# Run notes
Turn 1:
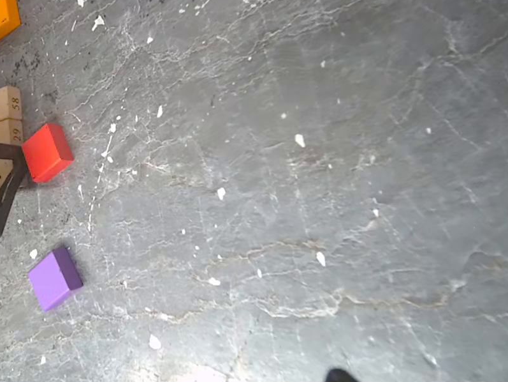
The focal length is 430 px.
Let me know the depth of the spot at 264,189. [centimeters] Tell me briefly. I'd estimate 25 cm.
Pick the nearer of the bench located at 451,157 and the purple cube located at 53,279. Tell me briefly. The bench.
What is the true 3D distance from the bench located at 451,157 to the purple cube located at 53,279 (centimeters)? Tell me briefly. They're about 23 cm apart.
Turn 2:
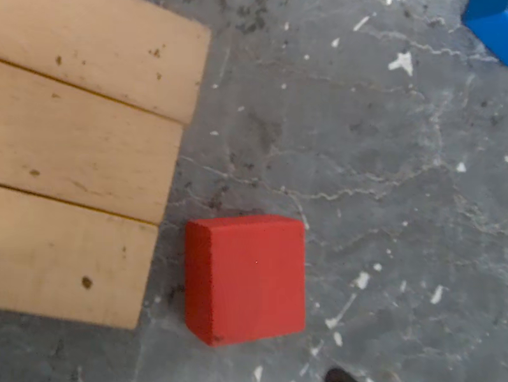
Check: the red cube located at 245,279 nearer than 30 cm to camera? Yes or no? yes
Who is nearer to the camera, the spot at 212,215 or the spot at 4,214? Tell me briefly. Pretty sure it's the spot at 4,214.
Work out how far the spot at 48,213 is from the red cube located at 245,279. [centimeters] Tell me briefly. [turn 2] They're about 6 cm apart.
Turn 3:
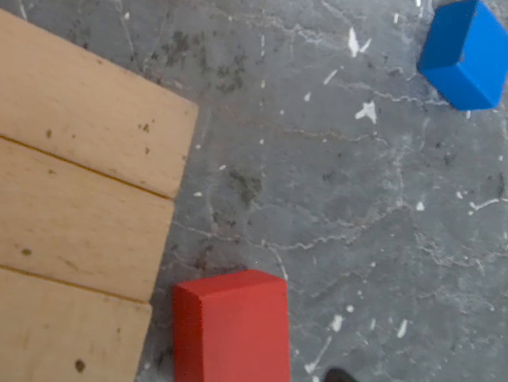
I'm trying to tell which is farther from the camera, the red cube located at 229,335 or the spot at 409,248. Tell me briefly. I'd go with the spot at 409,248.
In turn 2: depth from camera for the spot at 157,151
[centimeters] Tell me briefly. 11 cm or so.
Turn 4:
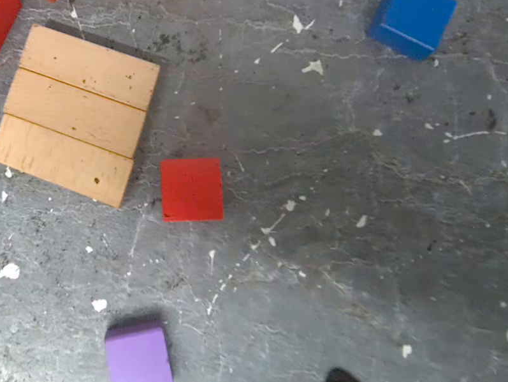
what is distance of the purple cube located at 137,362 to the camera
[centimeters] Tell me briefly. Somewhere near 21 cm.
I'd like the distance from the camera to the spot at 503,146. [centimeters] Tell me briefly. The camera is 28 cm from the spot at 503,146.
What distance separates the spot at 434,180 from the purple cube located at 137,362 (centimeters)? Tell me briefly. Best guess: 18 cm.
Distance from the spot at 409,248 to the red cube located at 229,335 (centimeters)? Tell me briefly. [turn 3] My estimate is 10 cm.
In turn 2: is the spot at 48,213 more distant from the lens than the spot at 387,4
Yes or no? no
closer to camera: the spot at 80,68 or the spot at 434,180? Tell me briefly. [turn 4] The spot at 80,68 is in front.
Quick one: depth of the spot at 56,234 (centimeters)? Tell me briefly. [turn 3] That's 9 cm.
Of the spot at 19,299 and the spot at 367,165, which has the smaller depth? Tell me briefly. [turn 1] Should be the spot at 367,165.
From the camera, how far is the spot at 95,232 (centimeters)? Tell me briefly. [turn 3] 10 cm, roughly.
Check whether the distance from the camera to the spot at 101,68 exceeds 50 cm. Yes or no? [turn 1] no
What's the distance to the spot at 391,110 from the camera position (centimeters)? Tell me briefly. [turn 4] 26 cm or so.
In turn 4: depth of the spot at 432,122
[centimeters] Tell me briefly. Approximately 27 cm.
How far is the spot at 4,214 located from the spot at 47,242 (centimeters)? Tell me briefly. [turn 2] The distance is about 1 cm.
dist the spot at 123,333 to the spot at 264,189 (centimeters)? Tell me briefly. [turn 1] Close to 13 cm.
